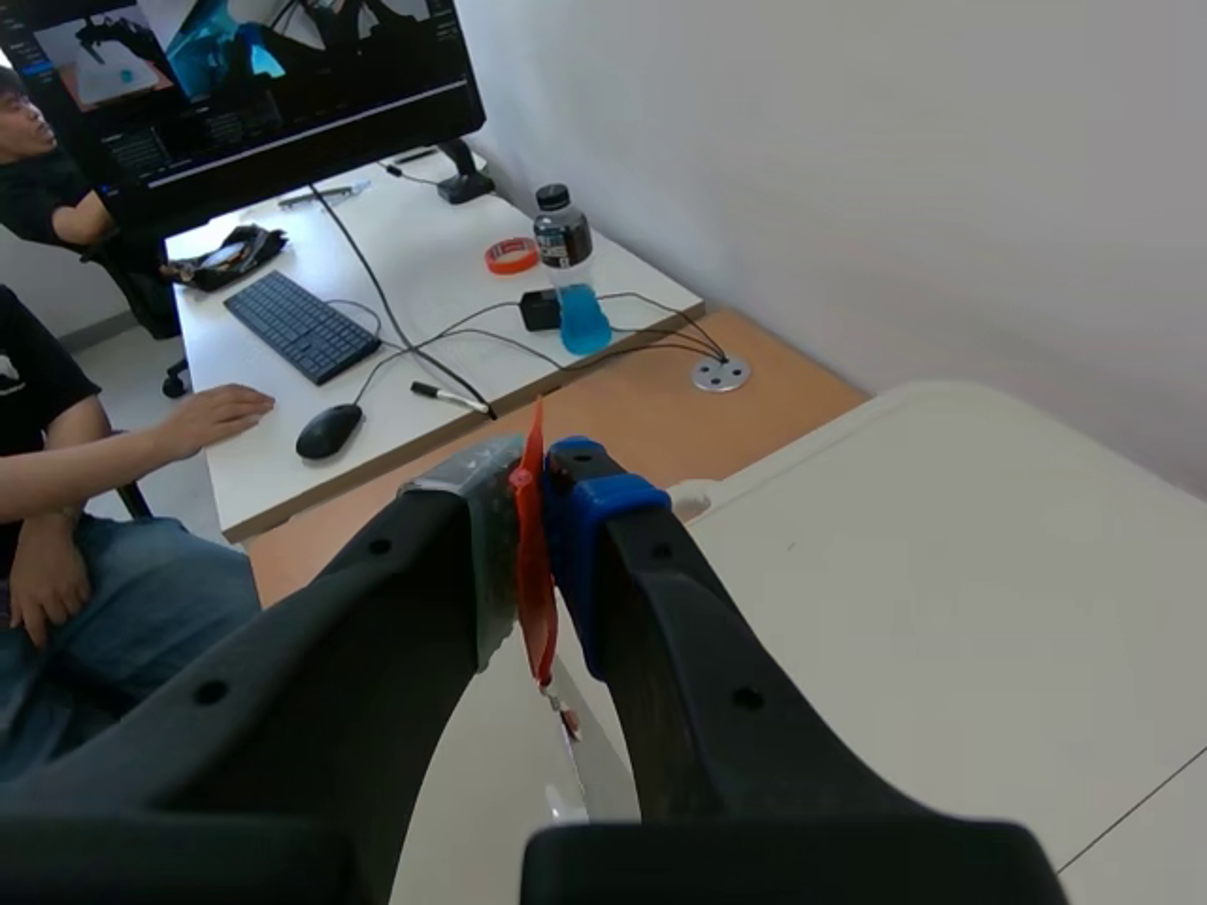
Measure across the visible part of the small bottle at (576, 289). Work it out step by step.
Actual size: about 23.5 cm
Edges: (550, 184), (593, 353)
Size in pixels = sqrt((593 - 550)^2 + (353 - 184)^2) = 174 px
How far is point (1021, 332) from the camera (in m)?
0.646
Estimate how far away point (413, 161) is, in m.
1.769
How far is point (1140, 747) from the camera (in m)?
0.333
